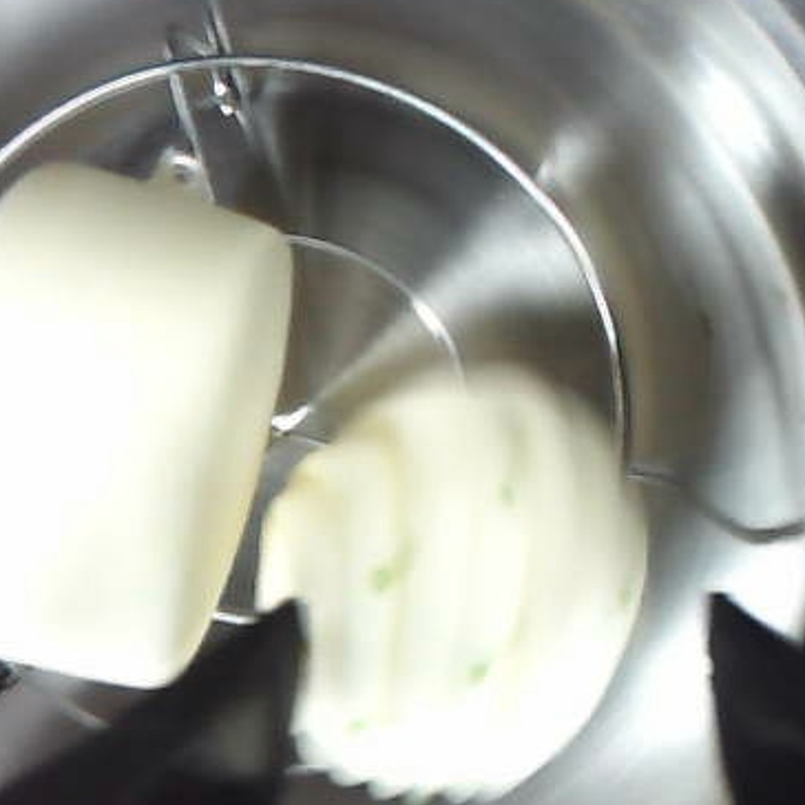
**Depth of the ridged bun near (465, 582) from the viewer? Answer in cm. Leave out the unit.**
12.2

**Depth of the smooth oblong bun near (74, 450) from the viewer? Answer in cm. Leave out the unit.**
11.2

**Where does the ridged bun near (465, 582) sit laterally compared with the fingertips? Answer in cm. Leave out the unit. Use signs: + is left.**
0.5

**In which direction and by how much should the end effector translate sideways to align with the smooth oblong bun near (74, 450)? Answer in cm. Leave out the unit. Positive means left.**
4.9

